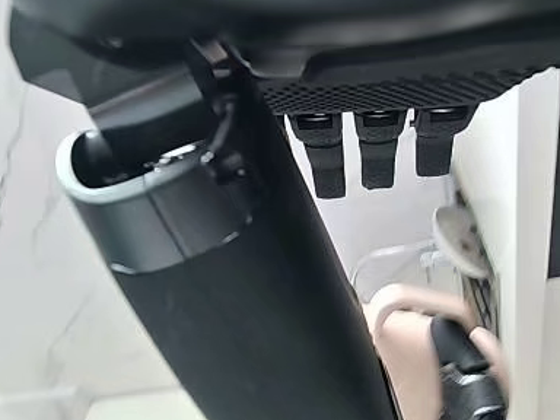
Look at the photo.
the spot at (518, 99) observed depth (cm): 37.4
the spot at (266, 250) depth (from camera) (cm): 6.6
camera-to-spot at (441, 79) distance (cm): 7.1
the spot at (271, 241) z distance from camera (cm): 6.6
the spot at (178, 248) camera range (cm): 6.3
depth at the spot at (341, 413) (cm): 7.8
